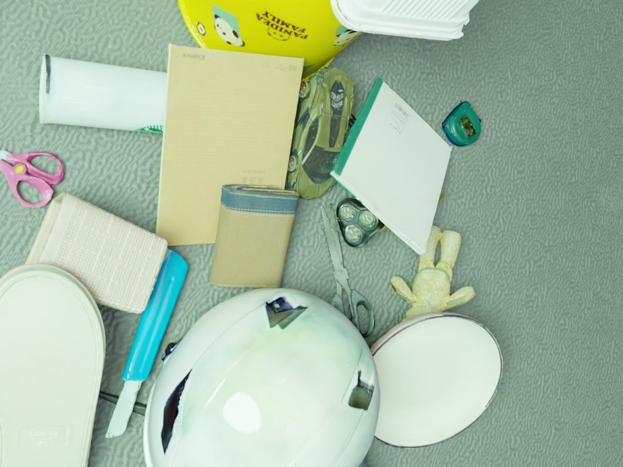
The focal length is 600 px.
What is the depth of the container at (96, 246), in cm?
58.4
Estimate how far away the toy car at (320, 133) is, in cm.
71.0
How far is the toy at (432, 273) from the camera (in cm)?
77.5
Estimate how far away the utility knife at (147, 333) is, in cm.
62.5
